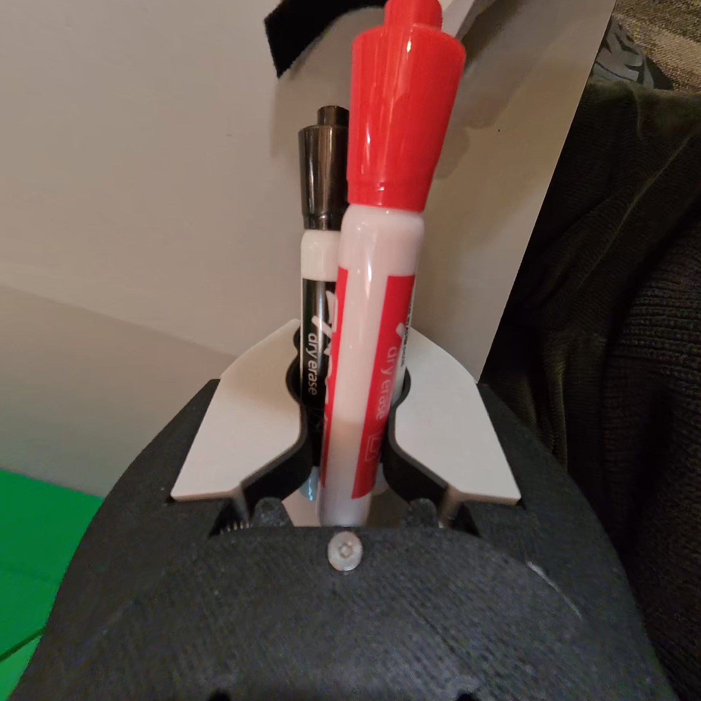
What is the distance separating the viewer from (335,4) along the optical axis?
5.29 inches

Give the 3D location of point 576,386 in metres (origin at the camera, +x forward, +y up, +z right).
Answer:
(0.199, -0.025, 0.153)

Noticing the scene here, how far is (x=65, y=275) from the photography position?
0.145 metres

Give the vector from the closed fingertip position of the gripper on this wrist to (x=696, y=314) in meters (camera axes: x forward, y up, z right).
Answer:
(0.006, 0.009, 0.179)

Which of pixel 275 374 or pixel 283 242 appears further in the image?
pixel 283 242

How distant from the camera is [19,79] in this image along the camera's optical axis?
0.140m

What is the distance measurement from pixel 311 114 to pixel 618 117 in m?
0.217

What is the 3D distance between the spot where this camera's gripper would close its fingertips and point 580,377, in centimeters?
16.6

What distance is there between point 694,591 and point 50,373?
33.5cm

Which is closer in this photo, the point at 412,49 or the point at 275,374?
the point at 412,49

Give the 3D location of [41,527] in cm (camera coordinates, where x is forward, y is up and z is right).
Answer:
(11.8, -7.1, -12.4)

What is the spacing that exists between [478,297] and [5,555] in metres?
0.213

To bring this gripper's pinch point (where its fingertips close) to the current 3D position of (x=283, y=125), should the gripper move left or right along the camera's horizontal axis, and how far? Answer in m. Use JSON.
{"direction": "left", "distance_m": 0.031}

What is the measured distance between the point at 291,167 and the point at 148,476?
0.142 m

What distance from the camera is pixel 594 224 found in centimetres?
20.1

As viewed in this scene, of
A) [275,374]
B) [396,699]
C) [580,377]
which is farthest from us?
[580,377]

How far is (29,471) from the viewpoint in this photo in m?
0.149

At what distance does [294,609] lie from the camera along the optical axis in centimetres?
4.3

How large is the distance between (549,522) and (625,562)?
203mm

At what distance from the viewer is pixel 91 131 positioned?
14.2 cm

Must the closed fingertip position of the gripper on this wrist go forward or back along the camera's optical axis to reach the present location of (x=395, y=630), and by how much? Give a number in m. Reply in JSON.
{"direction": "back", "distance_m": 0.103}

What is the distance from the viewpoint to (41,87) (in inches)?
5.54

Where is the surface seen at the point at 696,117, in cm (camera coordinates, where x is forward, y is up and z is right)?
(19.9, 15.8, 23.4)

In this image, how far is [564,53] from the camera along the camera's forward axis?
14.1 cm

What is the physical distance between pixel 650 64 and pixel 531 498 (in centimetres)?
115.1

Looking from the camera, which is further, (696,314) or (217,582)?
(696,314)

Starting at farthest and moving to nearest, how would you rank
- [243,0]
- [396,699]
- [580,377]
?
[580,377], [243,0], [396,699]
